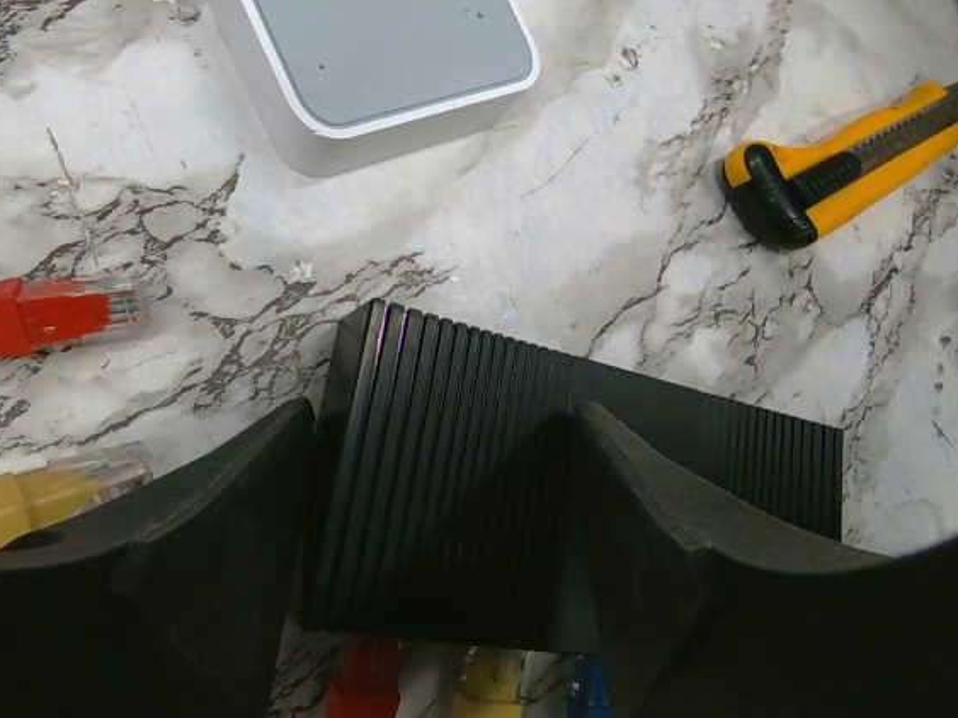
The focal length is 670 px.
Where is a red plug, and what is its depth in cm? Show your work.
Pixel: (7, 317)
Endpoints: (31, 283), (35, 351)
Span in the image = √((35 - 31)² + (351 - 283)²) = 68 px
Actual span ≈ 1.3 cm
Depth = focal length · actual span / span in the image = 670 · 1.3 / 68 = 12.8 cm
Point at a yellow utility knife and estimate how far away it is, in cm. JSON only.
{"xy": [793, 196], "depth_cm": 21.2}
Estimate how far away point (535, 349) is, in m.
0.15
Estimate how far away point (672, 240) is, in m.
0.21
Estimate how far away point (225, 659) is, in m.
0.09
